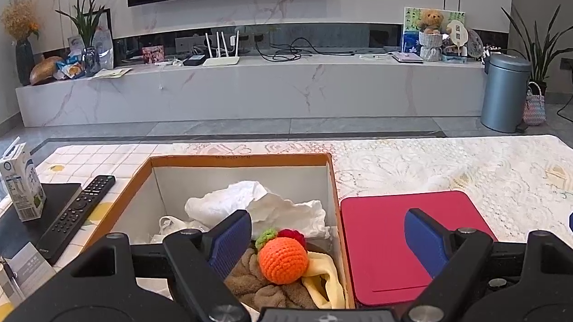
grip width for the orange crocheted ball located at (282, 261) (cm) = 4.2
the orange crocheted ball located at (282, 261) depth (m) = 0.260
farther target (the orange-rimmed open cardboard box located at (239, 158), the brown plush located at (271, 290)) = orange-rimmed open cardboard box
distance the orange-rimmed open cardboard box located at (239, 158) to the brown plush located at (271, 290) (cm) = 14.9
